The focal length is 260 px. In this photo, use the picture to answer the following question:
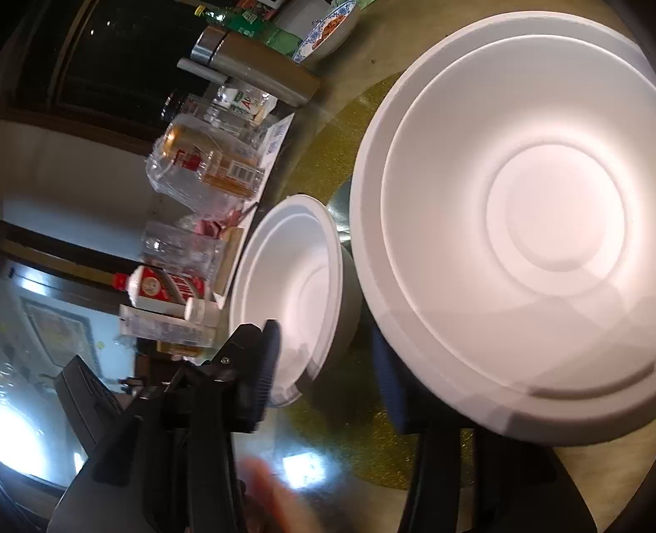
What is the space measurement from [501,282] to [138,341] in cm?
153.9

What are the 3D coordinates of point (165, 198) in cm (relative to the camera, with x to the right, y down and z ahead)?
(-102.9, -43.4, 135.8)

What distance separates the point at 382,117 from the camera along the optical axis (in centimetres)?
9.6

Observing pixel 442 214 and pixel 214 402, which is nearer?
pixel 214 402

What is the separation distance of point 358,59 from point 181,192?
1.082 ft

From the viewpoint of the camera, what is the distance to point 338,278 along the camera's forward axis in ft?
0.36

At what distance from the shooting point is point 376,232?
9.0cm

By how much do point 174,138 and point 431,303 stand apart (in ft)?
1.28

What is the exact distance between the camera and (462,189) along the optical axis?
0.10 metres

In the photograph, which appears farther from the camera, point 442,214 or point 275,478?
point 275,478

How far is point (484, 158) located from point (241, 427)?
143mm

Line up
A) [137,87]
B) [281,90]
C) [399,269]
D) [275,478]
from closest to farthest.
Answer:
[399,269] → [275,478] → [281,90] → [137,87]

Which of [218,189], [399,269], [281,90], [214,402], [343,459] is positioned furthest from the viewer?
[218,189]

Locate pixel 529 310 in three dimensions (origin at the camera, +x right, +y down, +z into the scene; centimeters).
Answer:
(7.6, 1.7, 7.4)

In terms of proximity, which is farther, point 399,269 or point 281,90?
point 281,90

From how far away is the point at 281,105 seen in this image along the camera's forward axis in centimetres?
38.7

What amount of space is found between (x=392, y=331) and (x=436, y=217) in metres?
0.05

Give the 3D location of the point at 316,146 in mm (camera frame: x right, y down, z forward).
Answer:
(-12, -129, 256)

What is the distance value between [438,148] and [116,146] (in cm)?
164.2

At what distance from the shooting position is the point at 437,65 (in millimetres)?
80

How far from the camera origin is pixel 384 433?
4.93 inches

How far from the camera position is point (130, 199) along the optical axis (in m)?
1.25

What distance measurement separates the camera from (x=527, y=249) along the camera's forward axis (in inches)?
3.31
